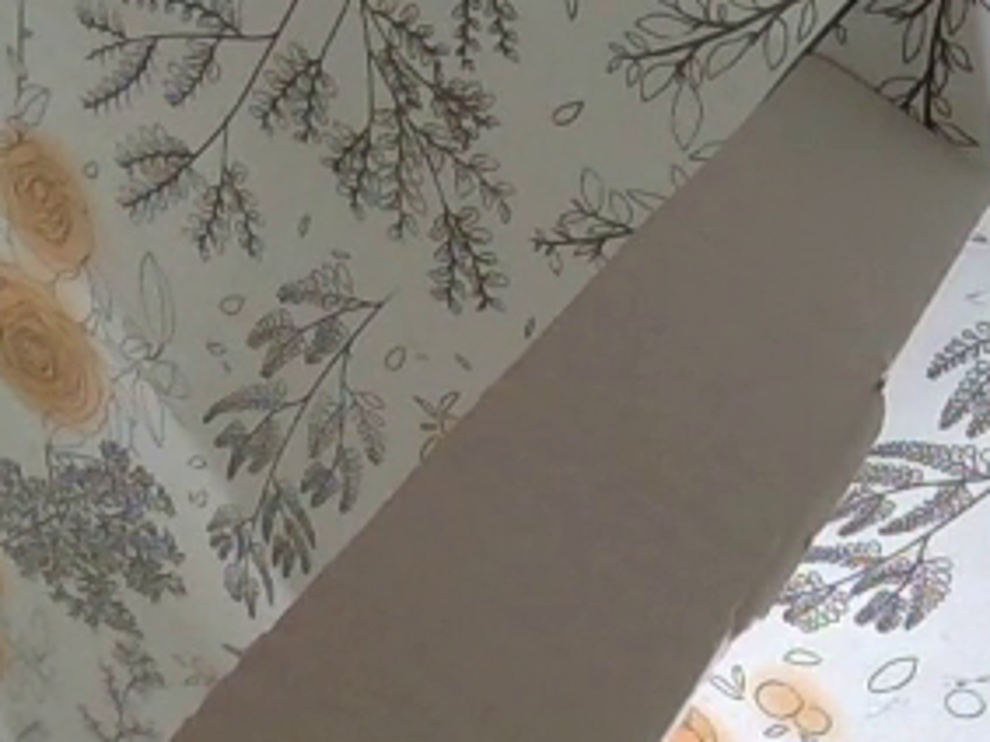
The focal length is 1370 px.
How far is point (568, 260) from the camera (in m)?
0.205
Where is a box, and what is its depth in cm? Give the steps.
Position in the image: (568, 586)
Edges: (459, 422), (750, 617)
Size in the image = √((750 − 459)² + (617 − 422)²) = 350 px
Physical size ≈ 3.0 cm
Distance from the camera = focal length × physical size ÷ size in the image = 1370 × 3.0 ÷ 350 = 11.7 cm
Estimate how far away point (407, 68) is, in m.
0.201
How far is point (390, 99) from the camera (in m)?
0.206
